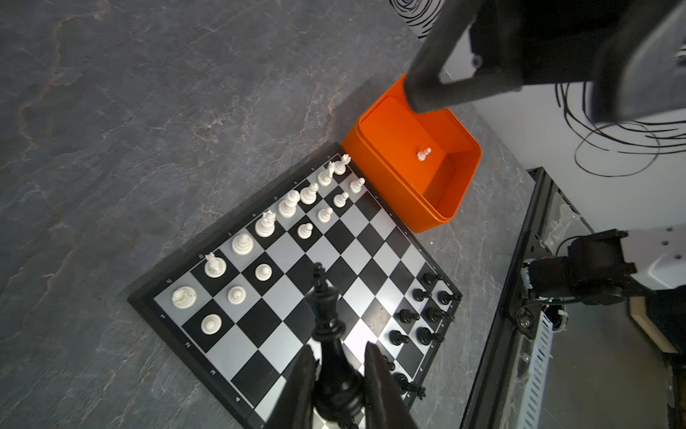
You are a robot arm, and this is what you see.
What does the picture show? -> A gripper holds a black chess piece above a chessboard set with white and black pieces, next to an orange box on a grey marbled surface.
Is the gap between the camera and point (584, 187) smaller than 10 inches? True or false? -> False
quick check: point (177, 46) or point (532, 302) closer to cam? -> Point (177, 46)
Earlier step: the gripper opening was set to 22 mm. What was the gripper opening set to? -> The gripper opening was set to 22 mm.
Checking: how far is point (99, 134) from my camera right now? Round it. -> Approximately 10 inches
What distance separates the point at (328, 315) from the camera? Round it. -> Approximately 3 inches
